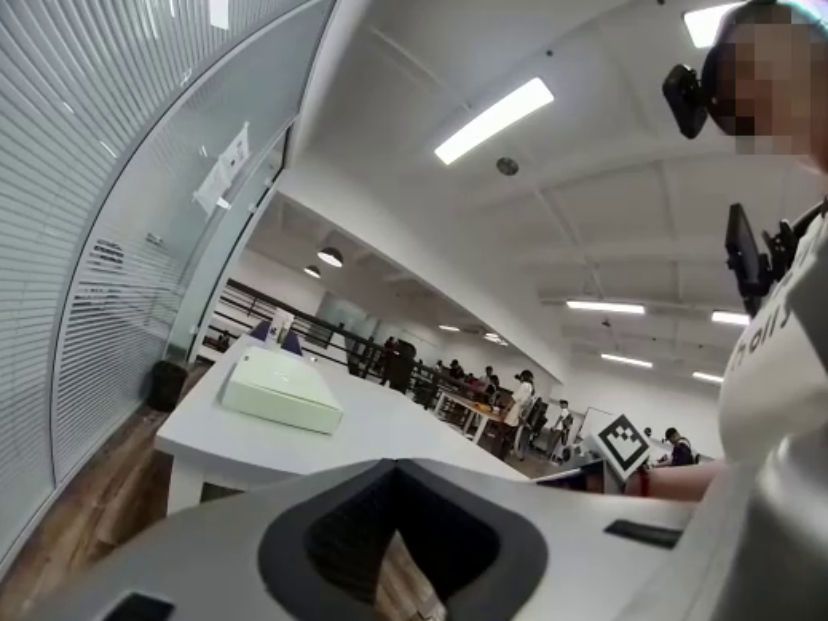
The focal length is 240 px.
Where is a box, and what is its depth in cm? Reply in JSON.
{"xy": [281, 393], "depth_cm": 46.7}
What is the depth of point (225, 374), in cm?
58.4
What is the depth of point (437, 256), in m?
3.246
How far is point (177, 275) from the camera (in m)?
1.136
